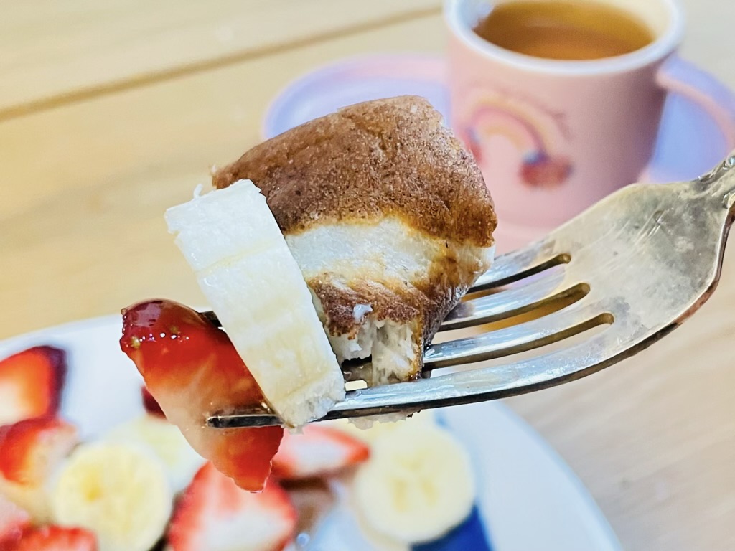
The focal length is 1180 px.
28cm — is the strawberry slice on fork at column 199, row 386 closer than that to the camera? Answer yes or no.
Yes

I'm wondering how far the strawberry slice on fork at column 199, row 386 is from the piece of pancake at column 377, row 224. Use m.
0.028m

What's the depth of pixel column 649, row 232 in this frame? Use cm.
15.3cm

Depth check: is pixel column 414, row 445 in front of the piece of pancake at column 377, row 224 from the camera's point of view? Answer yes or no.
No

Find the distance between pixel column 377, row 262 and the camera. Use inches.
5.4in

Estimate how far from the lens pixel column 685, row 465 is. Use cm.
17.9cm

